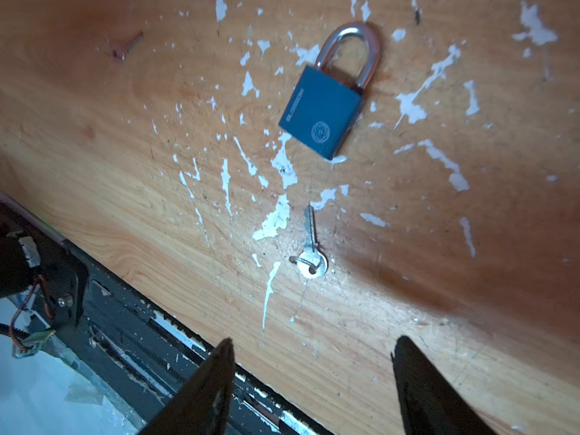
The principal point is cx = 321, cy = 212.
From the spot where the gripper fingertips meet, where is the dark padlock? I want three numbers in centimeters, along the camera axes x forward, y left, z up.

(3.4, -0.6, 10.2)

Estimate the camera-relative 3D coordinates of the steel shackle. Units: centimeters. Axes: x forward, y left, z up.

(12.6, -2.2, 8.8)

